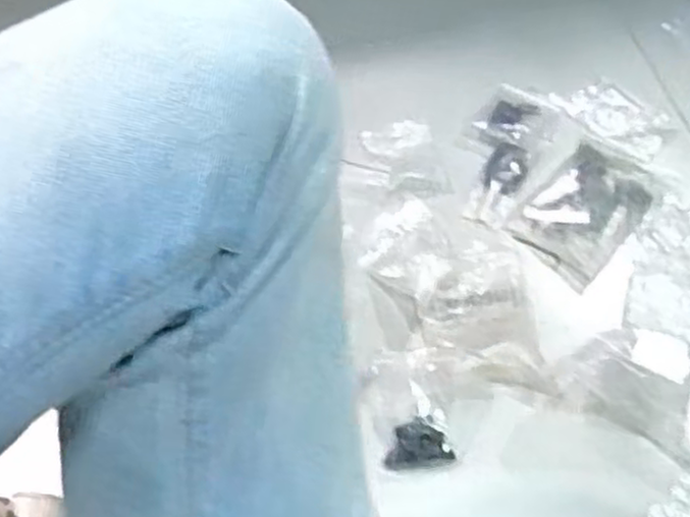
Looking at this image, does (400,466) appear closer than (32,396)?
No

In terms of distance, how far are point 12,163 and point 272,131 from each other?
3.36 inches

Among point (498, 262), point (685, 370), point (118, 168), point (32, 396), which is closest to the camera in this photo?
point (118, 168)

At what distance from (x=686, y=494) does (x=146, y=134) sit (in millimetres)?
508

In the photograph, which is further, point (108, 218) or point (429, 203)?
point (429, 203)

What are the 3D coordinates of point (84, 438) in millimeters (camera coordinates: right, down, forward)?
(-111, 77, 323)

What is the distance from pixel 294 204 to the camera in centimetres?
28.0

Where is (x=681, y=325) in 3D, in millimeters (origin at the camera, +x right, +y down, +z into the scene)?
(268, 53, 612)

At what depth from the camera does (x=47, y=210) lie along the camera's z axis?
0.25 meters

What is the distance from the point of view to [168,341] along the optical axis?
289mm

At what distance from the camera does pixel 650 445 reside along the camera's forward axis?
1.942ft

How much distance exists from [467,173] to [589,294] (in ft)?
0.53

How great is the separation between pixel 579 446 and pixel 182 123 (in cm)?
46.6

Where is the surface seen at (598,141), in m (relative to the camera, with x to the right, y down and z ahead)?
(0.249, -0.114, 0.751)

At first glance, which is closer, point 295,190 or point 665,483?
point 295,190

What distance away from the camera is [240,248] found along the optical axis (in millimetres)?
272

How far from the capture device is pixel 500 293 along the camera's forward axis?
2.177 ft

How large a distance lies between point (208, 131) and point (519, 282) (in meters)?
0.46

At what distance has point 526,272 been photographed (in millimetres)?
674

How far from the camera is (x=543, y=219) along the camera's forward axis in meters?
0.70

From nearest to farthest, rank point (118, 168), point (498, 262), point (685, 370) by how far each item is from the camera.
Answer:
point (118, 168)
point (685, 370)
point (498, 262)

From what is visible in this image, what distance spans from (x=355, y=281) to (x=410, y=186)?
112mm

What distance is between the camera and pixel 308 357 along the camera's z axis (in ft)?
1.20
